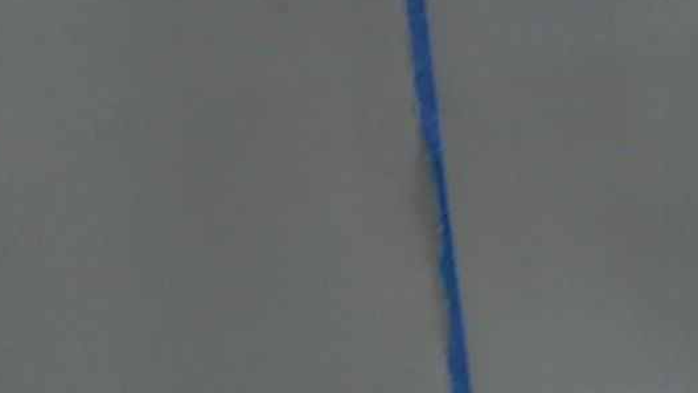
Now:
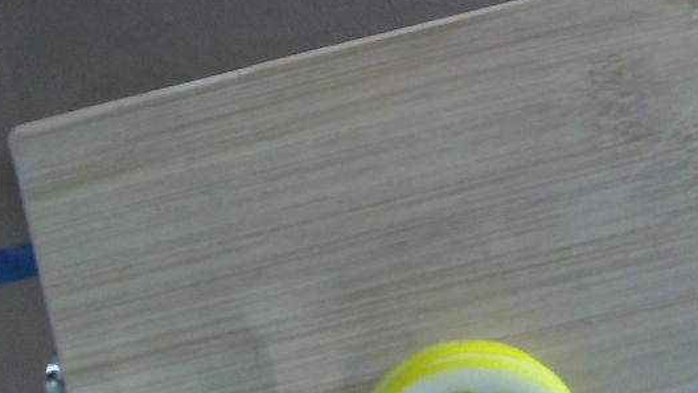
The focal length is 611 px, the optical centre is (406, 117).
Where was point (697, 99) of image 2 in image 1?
out of view
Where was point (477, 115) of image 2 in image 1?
out of view
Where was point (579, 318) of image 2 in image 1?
out of view
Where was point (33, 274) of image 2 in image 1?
out of view
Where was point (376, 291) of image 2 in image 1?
out of view
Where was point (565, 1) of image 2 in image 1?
out of view
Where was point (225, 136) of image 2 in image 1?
out of view
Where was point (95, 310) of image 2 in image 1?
out of view
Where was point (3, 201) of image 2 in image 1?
out of view
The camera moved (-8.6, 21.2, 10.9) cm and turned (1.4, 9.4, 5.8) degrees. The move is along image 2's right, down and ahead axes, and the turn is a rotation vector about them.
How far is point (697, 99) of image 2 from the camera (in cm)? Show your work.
Same point in image 1: out of view, so can't triangulate
Estimated depth ≈ 17.3 cm
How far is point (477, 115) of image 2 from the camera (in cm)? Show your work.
Same point in image 1: out of view, so can't triangulate
Estimated depth ≈ 17.4 cm
